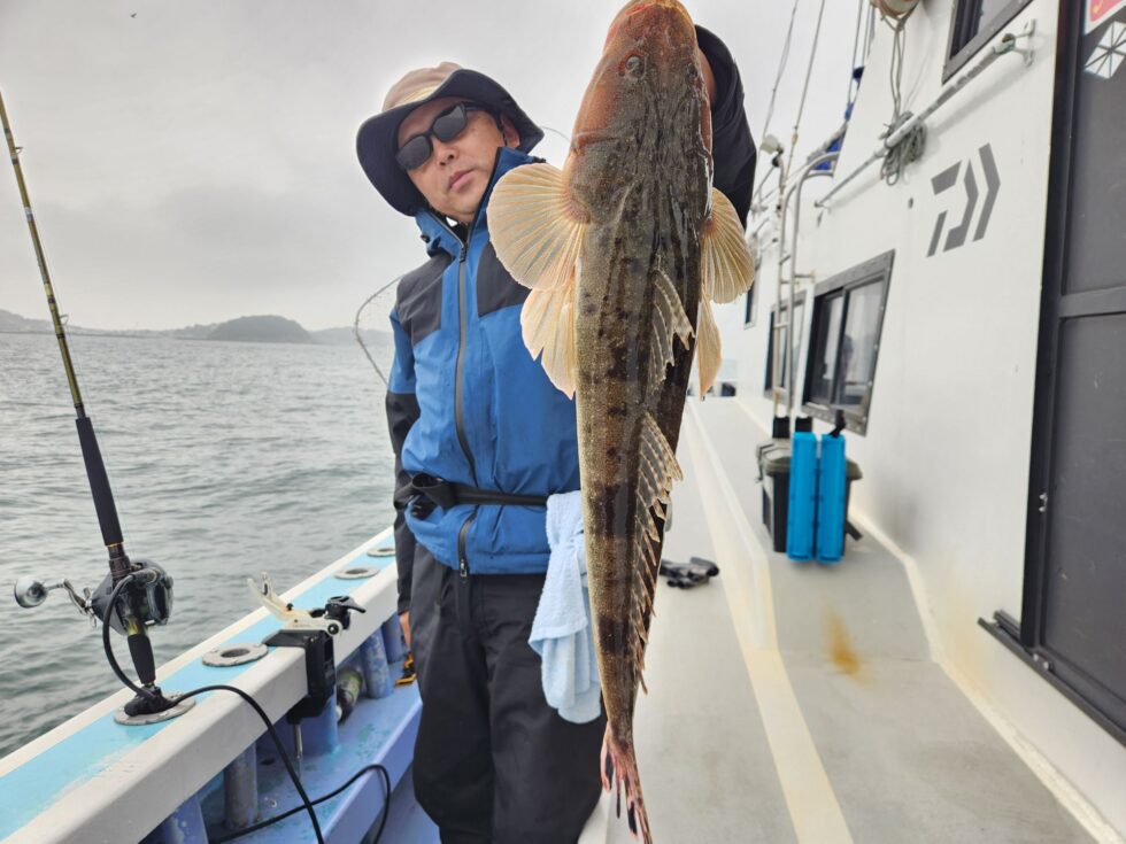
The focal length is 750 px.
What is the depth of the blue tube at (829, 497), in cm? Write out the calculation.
Edges: (834, 431), (829, 564)
Real size ~ 40.4 cm
Size in the image = sqrt((834 - 829)**2 + (564 - 431)**2) = 133 px
Depth = focal length * real size / size in the image = 750 * 40.4 / 133 = 227.8 cm
